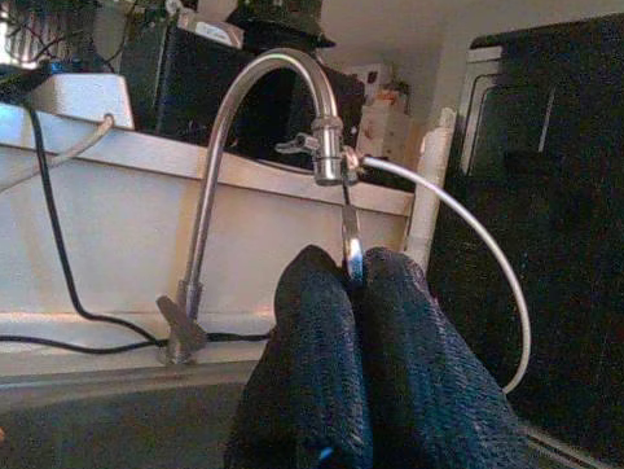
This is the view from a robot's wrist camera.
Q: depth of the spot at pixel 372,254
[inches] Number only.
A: 3.7
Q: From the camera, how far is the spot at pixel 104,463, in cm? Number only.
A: 47.6
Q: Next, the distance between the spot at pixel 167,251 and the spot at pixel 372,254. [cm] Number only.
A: 51.5
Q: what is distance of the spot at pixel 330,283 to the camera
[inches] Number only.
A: 3.3
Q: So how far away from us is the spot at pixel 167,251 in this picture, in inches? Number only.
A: 22.8
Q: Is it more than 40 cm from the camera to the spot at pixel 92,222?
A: yes
